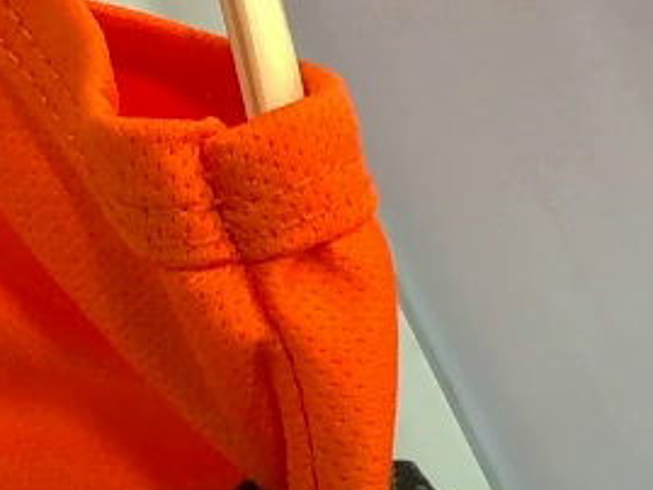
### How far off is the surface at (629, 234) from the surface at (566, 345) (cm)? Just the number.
8.5

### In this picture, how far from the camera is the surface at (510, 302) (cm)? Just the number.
64.3

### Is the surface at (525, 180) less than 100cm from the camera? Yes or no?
yes

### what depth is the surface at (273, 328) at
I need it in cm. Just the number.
9.9

